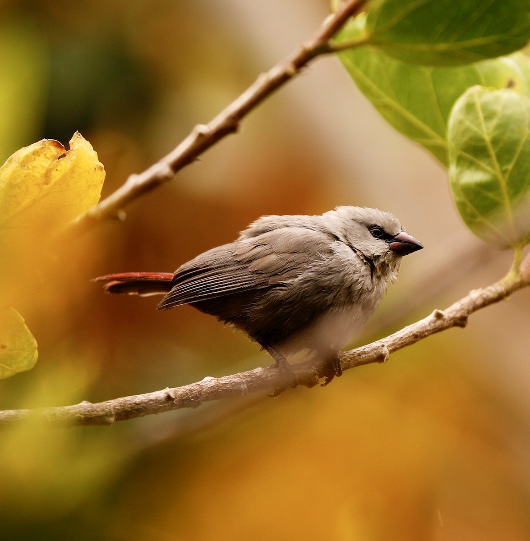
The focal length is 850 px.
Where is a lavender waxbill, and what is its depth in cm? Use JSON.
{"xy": [291, 279], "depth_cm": 24.0}
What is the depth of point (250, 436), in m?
0.208
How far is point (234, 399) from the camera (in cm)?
16.9
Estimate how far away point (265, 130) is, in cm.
28.5
